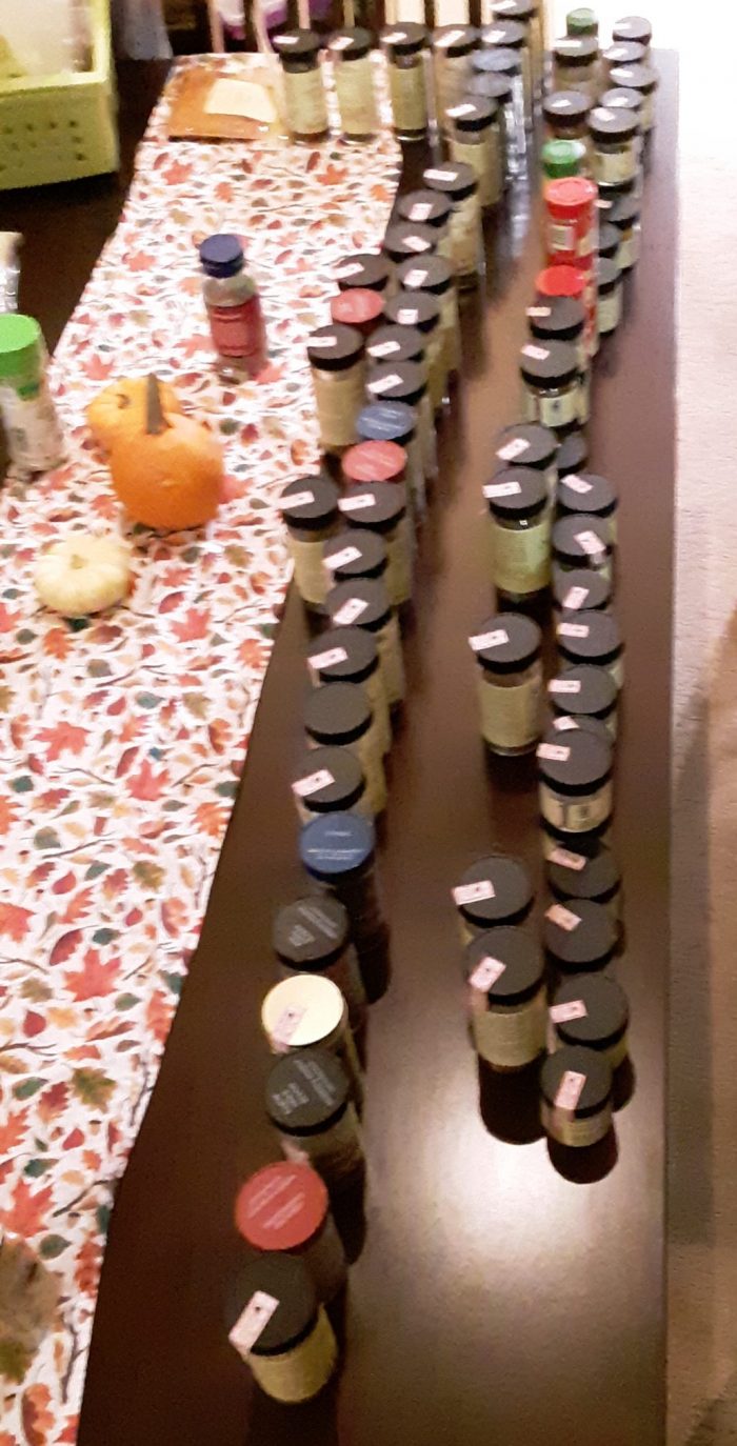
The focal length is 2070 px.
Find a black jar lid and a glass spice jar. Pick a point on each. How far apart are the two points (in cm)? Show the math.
Black jar lid: at (282, 1290), depth ~ 104.0 cm
Glass spice jar: at (505, 998), depth ~ 113.0 cm
Offset across the image ~ 17.9 cm
Depth offset = 113.0 - 104.0 = 9.0 cm
Straight-line distance = sqrt(offset across the image**2 + depth offset**2) = sqrt(17.9**2 + 9.0**2) = 20.0 cm
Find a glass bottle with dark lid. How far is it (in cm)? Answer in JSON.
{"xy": [303, 84], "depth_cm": 182.7}
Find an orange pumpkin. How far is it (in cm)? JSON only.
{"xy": [166, 468], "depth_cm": 146.6}
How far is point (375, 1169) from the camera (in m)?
1.152
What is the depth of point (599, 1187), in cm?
113.9
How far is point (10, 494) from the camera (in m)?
1.556
